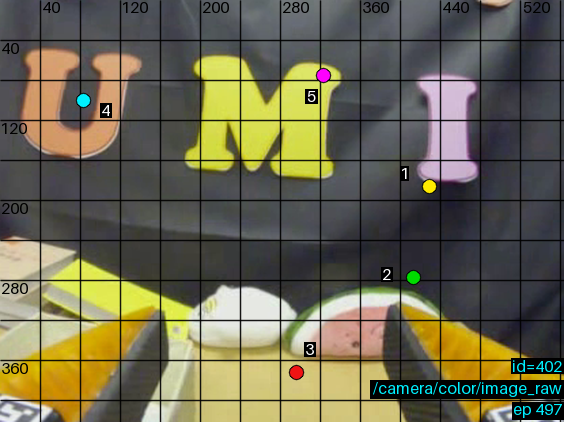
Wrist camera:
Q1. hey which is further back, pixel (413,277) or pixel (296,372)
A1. pixel (413,277)

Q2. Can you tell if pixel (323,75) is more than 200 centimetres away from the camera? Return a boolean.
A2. False

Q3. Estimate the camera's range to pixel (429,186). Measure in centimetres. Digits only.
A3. 106.7

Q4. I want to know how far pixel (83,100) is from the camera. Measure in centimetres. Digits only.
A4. 100.0

